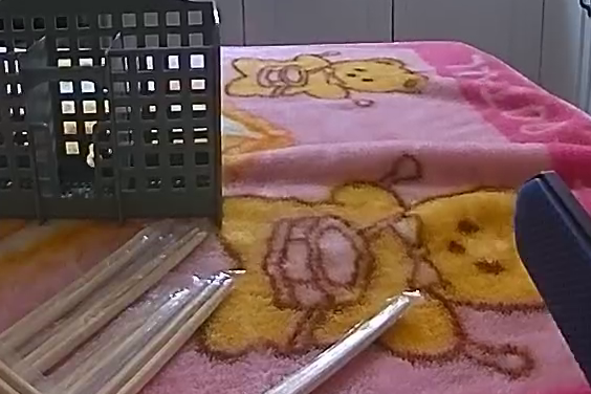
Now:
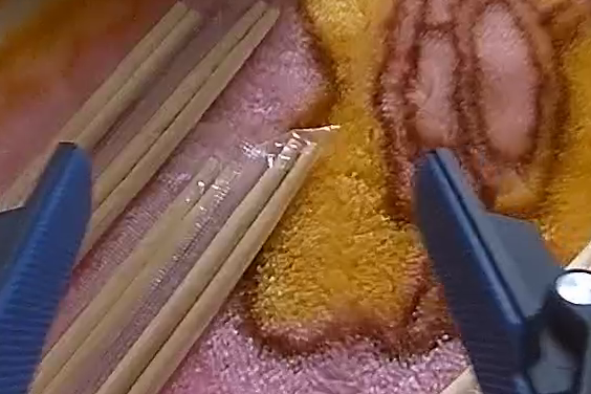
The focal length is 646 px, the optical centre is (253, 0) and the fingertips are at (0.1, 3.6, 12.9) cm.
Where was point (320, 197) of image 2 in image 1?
[236, 302]
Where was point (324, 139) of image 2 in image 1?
[238, 278]
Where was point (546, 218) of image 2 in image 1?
[363, 304]
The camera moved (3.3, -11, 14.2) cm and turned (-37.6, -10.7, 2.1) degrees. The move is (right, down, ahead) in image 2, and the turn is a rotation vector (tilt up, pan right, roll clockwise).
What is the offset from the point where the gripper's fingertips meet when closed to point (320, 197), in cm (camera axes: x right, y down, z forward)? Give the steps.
In image 1: (236, 302)
Lens distortion: too large to triangulate
Depth ≈ 16.3 cm
Right of the camera ≈ 1.7 cm
Down from the camera ≈ 5.2 cm
From the fingertips = (right, down, depth) − fingertips = (1.7, 5.2, 16.3) − (0.1, 3.6, 12.9) = (1.6, 1.6, 3.4) cm
If I closed now, would that point be between the fingertips? no
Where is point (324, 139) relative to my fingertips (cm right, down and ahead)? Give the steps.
In image 1: (238, 278)
Lens distortion: too large to triangulate
Depth ≈ 17.6 cm
Right of the camera = (x − centre x) × depth ÷ focal length = (324 − 253) × 17.6 ÷ 646 = 1.9 cm
Down from the camera = (y − centre y) × depth ÷ focal length = (139 − 0) × 17.6 ÷ 646 = 3.8 cm
From the fingertips = (right, down, depth) − fingertips = (1.9, 3.8, 17.6) − (0.1, 3.6, 12.9) = (1.8, 0.2, 4.7) cm
If I closed now, would that point be between the fingertips? no
